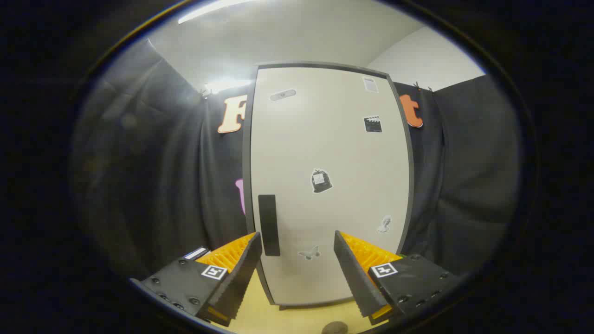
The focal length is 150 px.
Tell me the distance from the camera to point 339,142. Answer in mm. A rough figure will do. Tell me briefly.
Answer: The depth of point 339,142 is 269 mm.
Where along the depth axis is the tall shoe cabinet at pixel 325,153, counting from the camera, in mm? A rough figure will do. Use a full sentence.
Answer: The tall shoe cabinet at pixel 325,153 lies at roughly 268 mm from the camera.
In this photo, does point 299,233 lie less than 200 mm from the point the shot was taken from?
Answer: no
How far away from the viewer does point 396,176 sit, in mm? A rough figure will do. Tell me briefly.
Answer: Along the camera's viewing axis, point 396,176 is 271 mm out.
